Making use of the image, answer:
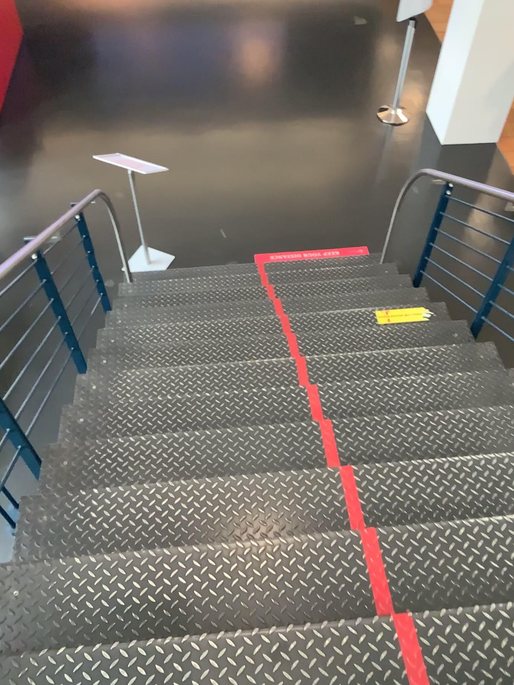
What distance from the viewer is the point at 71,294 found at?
440cm

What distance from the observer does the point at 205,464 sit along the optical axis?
7.63 ft

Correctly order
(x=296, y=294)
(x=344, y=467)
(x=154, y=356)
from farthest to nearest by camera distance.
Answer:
1. (x=296, y=294)
2. (x=154, y=356)
3. (x=344, y=467)

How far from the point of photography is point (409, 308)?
12.5 ft

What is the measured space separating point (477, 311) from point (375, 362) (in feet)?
2.27

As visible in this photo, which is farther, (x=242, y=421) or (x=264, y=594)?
(x=242, y=421)

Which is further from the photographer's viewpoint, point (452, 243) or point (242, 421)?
point (452, 243)

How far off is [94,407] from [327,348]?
126cm

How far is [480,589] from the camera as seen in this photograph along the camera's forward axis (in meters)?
1.69

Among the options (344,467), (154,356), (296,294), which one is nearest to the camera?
(344,467)

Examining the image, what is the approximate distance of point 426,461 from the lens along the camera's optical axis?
2261 mm

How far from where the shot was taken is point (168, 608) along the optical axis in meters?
1.66

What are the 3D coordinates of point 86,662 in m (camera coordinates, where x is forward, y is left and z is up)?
(1.48, 0.42, -0.78)

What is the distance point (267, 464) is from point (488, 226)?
6.18 ft

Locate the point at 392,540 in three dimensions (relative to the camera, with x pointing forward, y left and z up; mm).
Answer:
(1858, -416, -609)

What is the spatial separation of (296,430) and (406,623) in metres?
1.07

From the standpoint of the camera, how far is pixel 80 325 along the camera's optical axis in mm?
3920

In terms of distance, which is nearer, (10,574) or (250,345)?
(10,574)

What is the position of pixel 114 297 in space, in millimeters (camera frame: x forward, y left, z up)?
(4410, 1040, 331)

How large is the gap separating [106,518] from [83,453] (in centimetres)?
49

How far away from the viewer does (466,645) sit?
1.49 metres

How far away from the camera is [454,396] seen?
2.75m

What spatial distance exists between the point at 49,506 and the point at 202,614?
746mm
